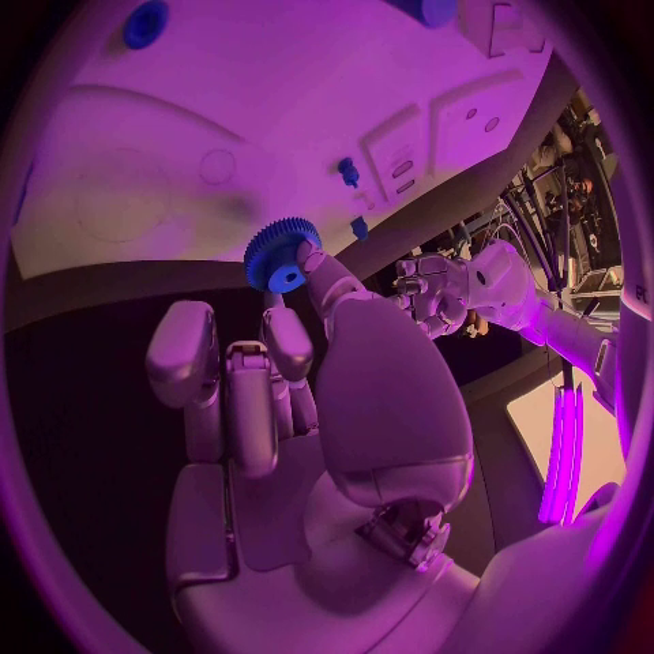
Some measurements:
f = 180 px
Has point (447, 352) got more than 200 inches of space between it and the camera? no
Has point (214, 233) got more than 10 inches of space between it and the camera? no
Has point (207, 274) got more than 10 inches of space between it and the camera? no
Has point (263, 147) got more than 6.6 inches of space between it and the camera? no
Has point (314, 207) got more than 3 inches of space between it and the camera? yes
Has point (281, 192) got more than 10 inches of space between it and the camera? no
